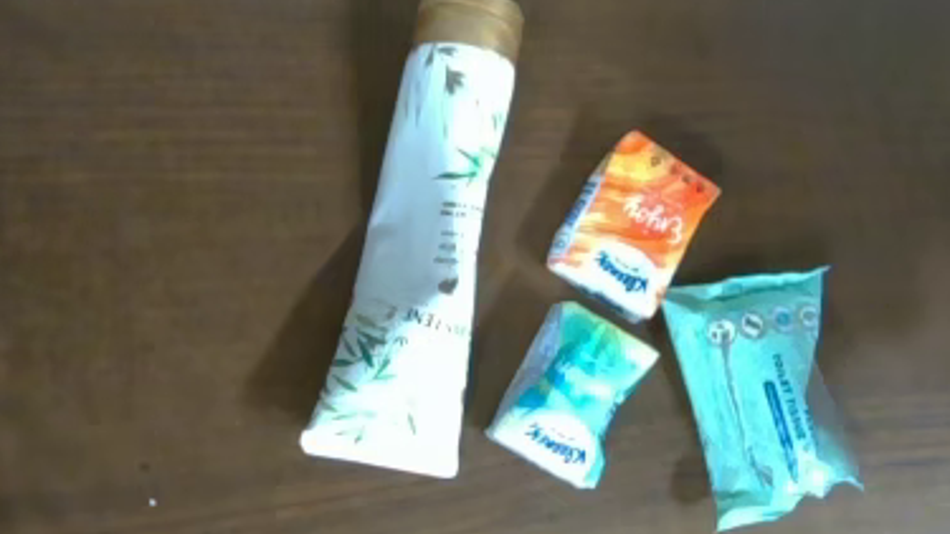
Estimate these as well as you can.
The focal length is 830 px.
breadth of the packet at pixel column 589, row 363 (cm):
4.5
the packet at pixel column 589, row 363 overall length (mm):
72
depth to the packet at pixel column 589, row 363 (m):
0.366
